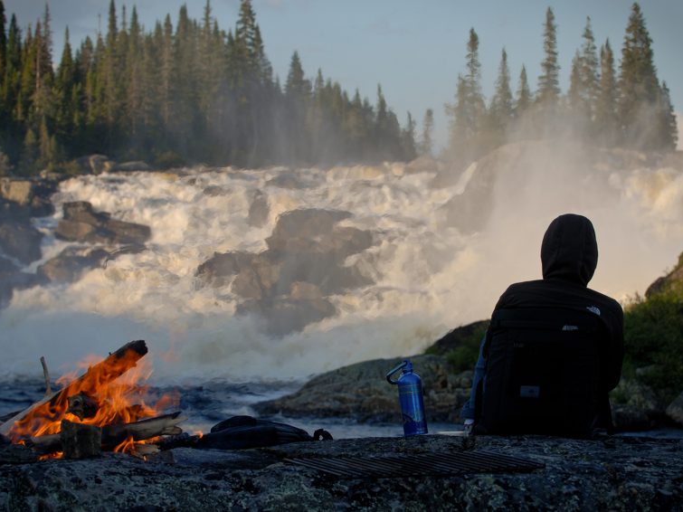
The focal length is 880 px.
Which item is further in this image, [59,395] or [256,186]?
[256,186]

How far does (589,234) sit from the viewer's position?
460 cm

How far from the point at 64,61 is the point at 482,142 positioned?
37269 mm

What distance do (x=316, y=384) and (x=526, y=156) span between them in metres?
29.4

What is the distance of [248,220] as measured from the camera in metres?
46.6

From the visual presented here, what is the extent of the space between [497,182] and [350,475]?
142 feet

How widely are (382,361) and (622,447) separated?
52.5ft

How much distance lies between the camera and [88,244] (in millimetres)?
45966

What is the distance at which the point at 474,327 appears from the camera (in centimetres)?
2293

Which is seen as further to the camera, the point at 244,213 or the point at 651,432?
the point at 244,213

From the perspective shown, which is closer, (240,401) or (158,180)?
(240,401)

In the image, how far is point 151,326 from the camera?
36.5 metres

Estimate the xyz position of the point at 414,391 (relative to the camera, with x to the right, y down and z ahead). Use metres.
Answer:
(0.50, 0.92, 6.03)

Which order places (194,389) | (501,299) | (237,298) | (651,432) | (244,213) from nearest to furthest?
(501,299), (651,432), (194,389), (237,298), (244,213)

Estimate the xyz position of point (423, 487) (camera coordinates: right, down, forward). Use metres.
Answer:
(0.33, 0.94, 3.59)

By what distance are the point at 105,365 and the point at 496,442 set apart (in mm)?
4378

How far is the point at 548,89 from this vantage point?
237ft

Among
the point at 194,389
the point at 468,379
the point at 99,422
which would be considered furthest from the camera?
the point at 194,389

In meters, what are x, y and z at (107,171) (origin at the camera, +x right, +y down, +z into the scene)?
(-15.36, -5.54, 57.96)

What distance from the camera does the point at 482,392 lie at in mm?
4787

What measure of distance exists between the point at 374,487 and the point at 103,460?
119 centimetres

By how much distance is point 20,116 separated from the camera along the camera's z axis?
6656 centimetres

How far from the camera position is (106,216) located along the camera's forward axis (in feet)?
160
